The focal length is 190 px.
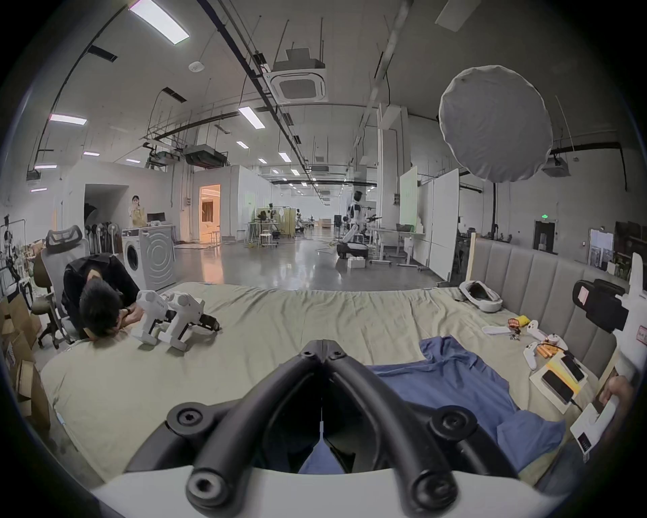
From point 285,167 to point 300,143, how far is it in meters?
1.168

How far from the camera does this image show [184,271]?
9.957 ft

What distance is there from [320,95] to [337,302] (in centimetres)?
367.6

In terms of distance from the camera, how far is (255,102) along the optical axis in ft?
11.436

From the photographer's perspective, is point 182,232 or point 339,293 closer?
point 339,293

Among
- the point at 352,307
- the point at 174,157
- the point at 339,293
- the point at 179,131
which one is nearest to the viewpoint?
the point at 352,307

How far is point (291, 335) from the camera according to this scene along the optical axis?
2.054 feet

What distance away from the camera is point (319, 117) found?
220.86 inches

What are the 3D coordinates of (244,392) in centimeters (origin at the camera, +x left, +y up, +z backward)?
(18.7, -31.5, -36.0)

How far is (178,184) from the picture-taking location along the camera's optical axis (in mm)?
5426

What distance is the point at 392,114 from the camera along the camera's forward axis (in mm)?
3364

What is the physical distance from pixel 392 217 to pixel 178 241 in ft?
24.608

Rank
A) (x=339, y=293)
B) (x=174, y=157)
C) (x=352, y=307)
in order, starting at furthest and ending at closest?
(x=174, y=157) → (x=339, y=293) → (x=352, y=307)

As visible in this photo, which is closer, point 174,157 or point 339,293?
point 339,293

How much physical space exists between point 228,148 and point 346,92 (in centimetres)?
475.2

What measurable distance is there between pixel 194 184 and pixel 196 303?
7.891 meters

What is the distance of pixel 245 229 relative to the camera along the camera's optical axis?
6812 mm

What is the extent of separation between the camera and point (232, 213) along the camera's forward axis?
6.449 m

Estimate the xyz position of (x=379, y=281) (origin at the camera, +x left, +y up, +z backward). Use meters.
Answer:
(-0.869, -0.330, -2.851)

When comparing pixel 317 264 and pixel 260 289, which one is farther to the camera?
pixel 317 264

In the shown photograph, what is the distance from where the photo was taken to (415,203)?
3.628 m

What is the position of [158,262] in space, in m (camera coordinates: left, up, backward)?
(2.111, -0.037, -1.868)

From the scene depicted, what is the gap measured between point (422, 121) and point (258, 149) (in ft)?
20.853
